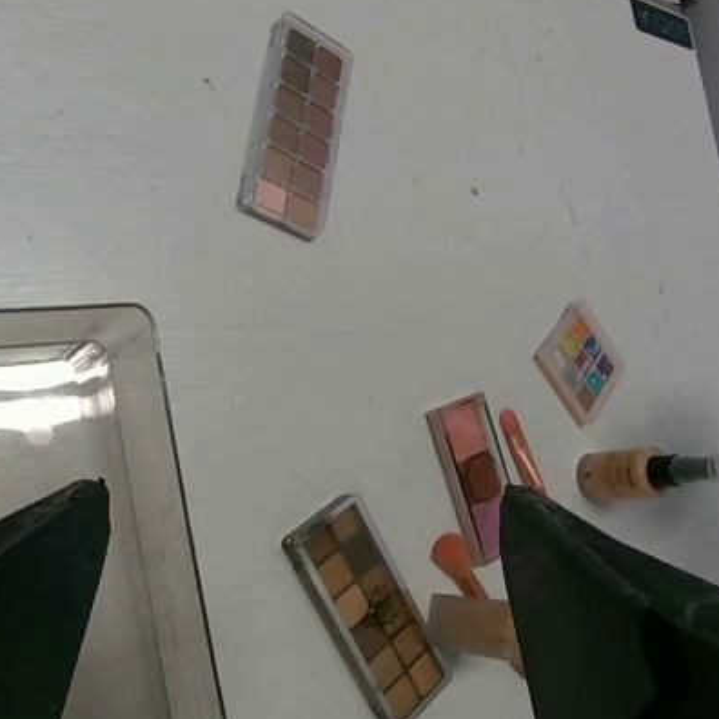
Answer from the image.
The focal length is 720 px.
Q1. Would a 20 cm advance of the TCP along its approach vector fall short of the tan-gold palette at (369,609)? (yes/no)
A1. no

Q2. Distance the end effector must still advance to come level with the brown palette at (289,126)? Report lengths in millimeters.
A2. 317 mm

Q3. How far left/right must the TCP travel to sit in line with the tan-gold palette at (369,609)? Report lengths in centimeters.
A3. 2.9 cm to the right

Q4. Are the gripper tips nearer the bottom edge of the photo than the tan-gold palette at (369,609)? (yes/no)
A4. no

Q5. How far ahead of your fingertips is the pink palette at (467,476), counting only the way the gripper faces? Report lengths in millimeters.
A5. 179 mm

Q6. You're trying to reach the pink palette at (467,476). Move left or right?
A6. right

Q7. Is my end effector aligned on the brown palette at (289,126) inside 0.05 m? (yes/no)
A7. no

